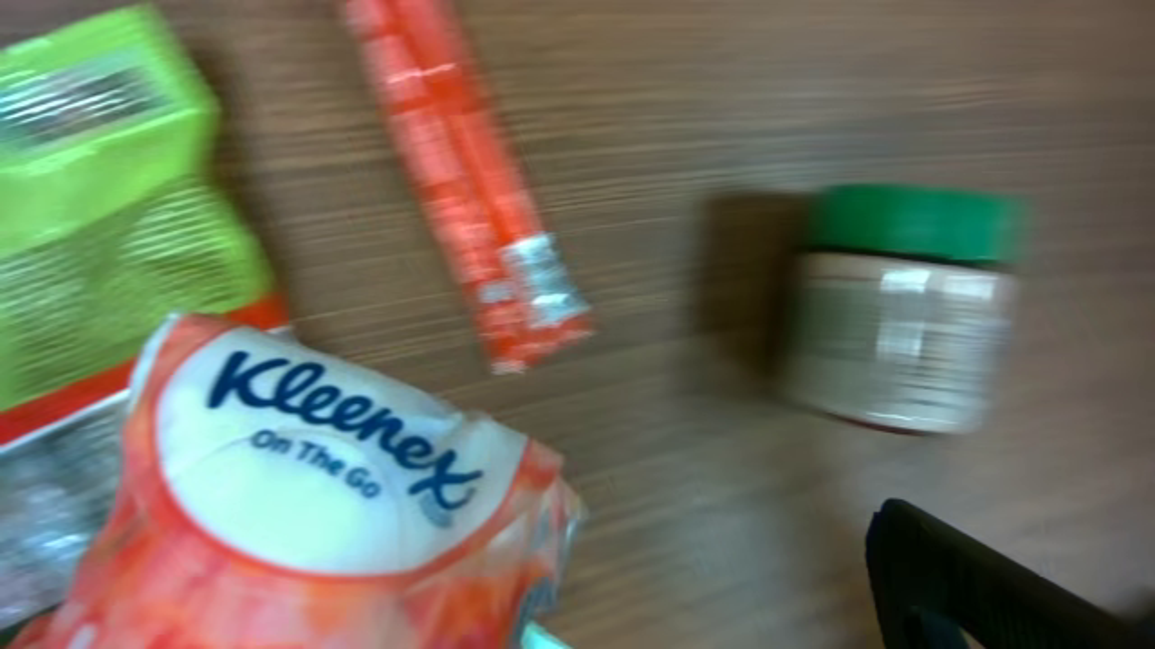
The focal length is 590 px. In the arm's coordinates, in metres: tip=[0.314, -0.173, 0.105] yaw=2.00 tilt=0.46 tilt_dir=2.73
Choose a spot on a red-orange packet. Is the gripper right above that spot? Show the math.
Red-orange packet: at (531, 309)
Where the gripper would land: (459, 373)
Offset right in the image ~ 0.023 m
Offset up in the image ~ 0.022 m
Image right, in the arm's axes = (cos(yaw), sin(yaw)) = (cos(2.00), sin(2.00)) = (-0.416, 0.909)
Image up, in the arm's axes = (-sin(yaw), cos(yaw)) = (-0.909, -0.416)
Move = offset right * image right + offset up * image up = 0.023 * (-0.416, 0.909) + 0.022 * (-0.909, -0.416) = (-0.030, 0.012) m
New position = tip + move = (0.314, -0.173) + (-0.030, 0.012) = (0.284, -0.161) m
Length of the move = sqrt((-0.030)**2 + 0.012**2) = 0.032 m
Lined up (within 0.02 m)? 0.032 >= 0.02, so no
